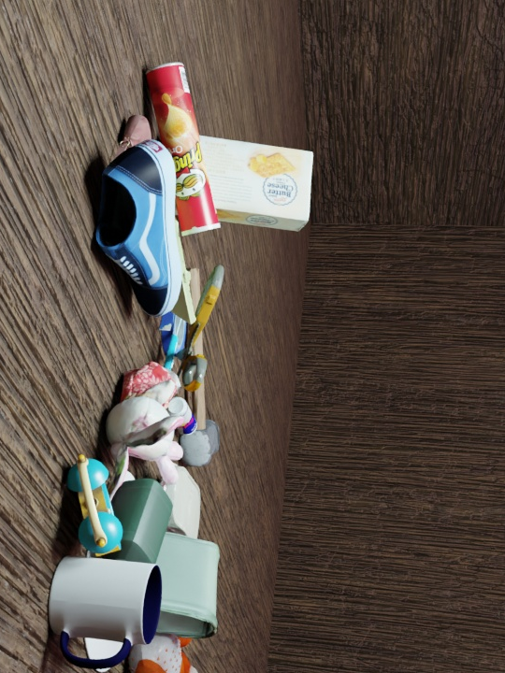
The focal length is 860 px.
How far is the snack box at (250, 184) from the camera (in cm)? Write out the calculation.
Edge pixels: (203, 169), (313, 169)
Real span parallel to the image plane ≈ 15.3 cm
Span in the image = 313 − 203 = 110 px
Depth = focal length × real span ÷ span in the image = 860 × 15.3 ÷ 110 = 119.6 cm
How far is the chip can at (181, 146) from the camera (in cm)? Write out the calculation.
Edge pixels: (163, 64), (200, 232)
Real span parallel to the image plane ≈ 22.3 cm
Span in the image = √((200 − 163)² + (232 − 64)²) = 172 px
Depth = focal length × real span ÷ span in the image = 860 × 22.3 ÷ 172 = 111.5 cm
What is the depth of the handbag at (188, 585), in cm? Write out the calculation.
Edge pixels: (187, 536), (184, 636)
Real span parallel to the image plane ≈ 13.5 cm
Span in the image = √((187 − 184)² + (636 − 536)²) = 100 px
Depth = focal length × real span ÷ span in the image = 860 × 13.5 ÷ 100 = 116.1 cm
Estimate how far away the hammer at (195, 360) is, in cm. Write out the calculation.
Edge pixels: (210, 274), (203, 466)
Real span parallel to the image plane ≈ 31.6 cm
Span in the image = √((210 − 203)² + (466 − 274)²) = 192 px
Depth = focal length × real span ÷ span in the image = 860 × 31.6 ÷ 192 = 141.5 cm
